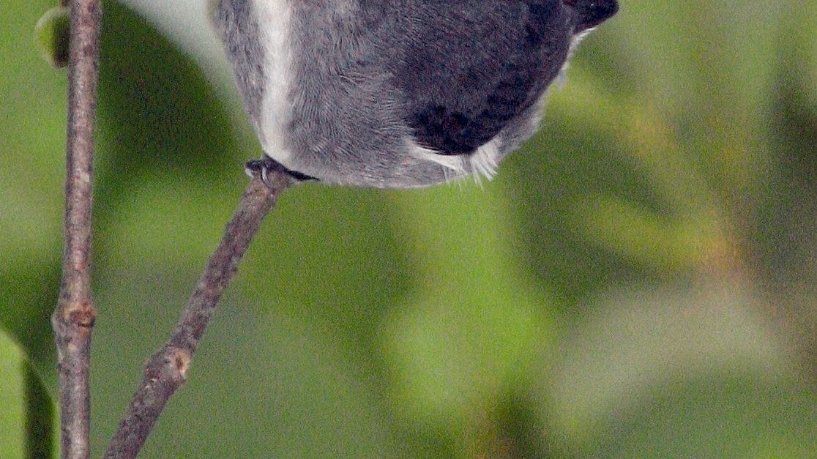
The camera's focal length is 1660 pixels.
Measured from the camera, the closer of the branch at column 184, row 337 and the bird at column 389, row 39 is the branch.
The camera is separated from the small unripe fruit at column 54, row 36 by 26.9 cm.
